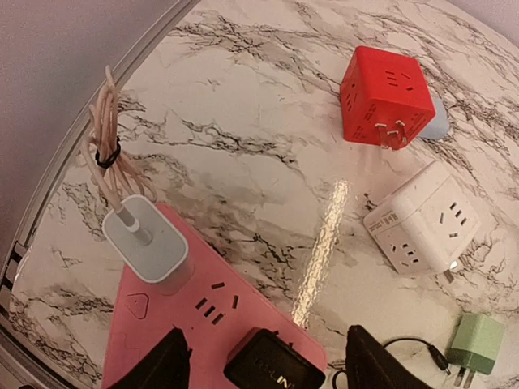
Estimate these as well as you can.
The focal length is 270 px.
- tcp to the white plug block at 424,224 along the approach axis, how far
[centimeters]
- 6.1 centimeters
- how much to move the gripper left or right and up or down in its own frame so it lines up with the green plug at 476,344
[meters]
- right: 0.161 meters and down: 0.074 meters
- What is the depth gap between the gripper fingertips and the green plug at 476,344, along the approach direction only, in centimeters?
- 2.5 centimeters
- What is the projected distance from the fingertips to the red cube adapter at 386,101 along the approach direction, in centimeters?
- 12.0 centimeters
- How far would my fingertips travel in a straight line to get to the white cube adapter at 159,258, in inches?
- 2.3 inches
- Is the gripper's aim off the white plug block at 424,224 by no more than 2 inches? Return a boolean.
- false
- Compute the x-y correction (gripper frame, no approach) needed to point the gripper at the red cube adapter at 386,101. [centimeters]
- right: 8.3 centimeters and up: 7.9 centimeters
